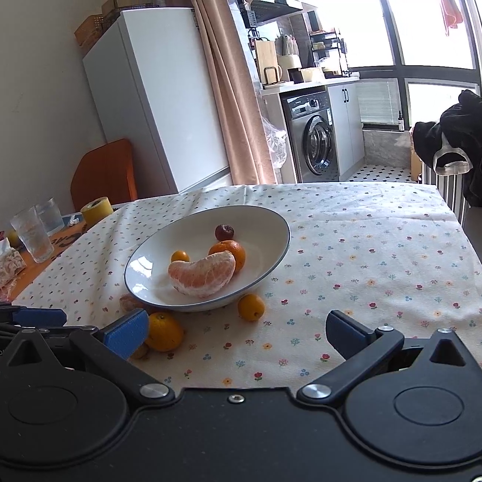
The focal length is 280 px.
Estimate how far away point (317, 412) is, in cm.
4.9
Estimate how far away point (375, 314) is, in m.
0.22
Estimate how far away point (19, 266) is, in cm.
52.1
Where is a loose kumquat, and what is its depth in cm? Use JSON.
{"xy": [250, 307], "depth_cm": 25.3}
